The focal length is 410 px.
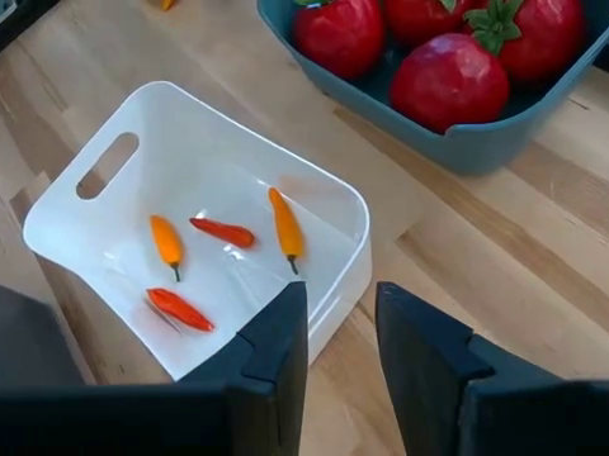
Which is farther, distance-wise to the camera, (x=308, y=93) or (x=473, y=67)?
(x=308, y=93)

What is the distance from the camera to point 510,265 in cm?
24.8

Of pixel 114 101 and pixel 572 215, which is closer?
pixel 572 215

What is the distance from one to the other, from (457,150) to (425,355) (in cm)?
18.7

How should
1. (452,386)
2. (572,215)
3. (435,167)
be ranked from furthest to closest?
(435,167) > (572,215) > (452,386)

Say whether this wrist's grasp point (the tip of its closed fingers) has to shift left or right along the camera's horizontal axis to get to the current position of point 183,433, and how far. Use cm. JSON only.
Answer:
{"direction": "left", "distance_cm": 2.2}

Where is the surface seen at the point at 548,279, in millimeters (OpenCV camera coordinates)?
(144, 30, 239)

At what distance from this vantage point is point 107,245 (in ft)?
1.04

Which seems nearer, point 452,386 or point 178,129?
point 452,386

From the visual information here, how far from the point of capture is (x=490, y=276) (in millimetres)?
249

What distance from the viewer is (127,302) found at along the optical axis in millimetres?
288

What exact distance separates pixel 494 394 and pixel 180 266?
10.97 inches

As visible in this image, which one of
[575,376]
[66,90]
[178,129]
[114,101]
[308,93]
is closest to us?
[575,376]

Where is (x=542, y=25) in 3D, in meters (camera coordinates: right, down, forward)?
(0.134, -0.114, 0.228)

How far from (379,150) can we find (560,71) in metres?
0.12

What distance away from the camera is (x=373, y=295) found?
264mm

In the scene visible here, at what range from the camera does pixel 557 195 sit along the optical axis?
25.4cm

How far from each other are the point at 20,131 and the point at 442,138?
429 mm

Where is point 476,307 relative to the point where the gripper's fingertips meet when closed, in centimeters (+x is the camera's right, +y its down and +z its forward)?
(9.1, 2.9, 13.6)

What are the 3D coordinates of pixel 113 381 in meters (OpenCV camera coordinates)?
(-0.137, 0.110, 0.294)

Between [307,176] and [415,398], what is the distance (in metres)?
0.19

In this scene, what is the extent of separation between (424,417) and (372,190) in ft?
0.75

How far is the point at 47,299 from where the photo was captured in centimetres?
33.9

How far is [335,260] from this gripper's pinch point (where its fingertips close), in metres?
0.17

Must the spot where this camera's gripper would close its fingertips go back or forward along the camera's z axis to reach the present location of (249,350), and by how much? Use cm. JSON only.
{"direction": "back", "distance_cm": 4.2}

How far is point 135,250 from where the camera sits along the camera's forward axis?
32.4 centimetres

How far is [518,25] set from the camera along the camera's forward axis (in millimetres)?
234
